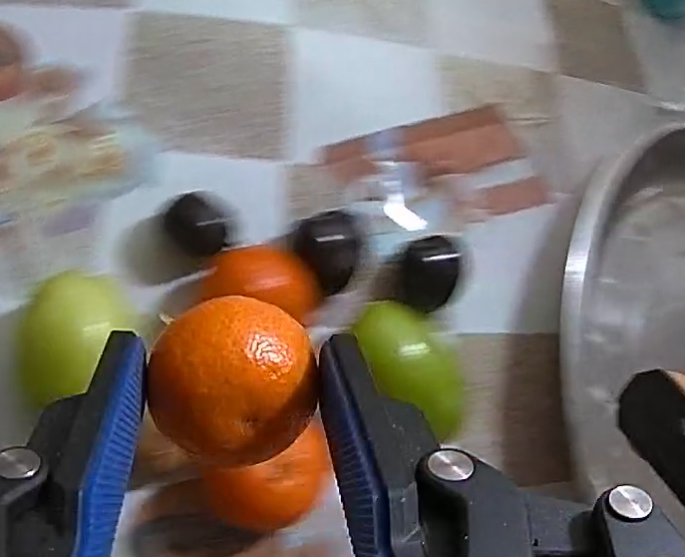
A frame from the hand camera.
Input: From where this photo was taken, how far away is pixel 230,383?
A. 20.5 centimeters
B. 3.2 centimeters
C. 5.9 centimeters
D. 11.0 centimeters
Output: D
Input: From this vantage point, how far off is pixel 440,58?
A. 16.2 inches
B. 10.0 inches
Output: B
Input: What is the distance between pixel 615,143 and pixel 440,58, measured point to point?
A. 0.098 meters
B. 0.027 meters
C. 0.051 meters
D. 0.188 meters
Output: A
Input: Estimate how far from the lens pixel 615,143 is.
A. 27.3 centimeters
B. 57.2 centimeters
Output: A
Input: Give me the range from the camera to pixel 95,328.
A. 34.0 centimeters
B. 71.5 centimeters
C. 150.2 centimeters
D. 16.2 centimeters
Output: D
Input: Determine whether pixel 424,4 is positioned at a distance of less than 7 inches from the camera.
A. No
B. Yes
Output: A
